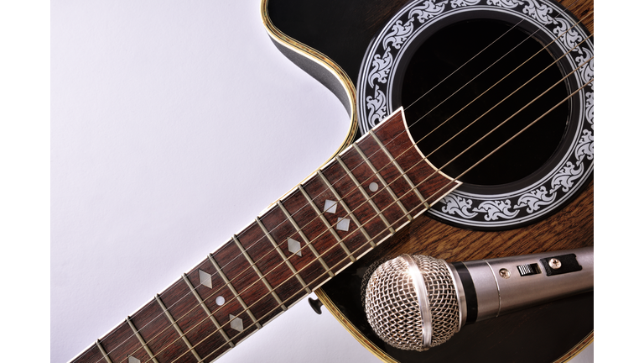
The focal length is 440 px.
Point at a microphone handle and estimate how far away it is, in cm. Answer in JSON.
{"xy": [520, 281], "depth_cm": 22.8}
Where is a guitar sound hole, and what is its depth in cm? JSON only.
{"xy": [484, 102], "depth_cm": 27.5}
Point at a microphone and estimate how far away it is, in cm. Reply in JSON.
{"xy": [465, 292], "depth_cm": 21.4}
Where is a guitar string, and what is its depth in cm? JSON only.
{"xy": [495, 84], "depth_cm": 27.6}
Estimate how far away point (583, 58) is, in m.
0.272
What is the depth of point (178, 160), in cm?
33.0
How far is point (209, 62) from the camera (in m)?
0.337
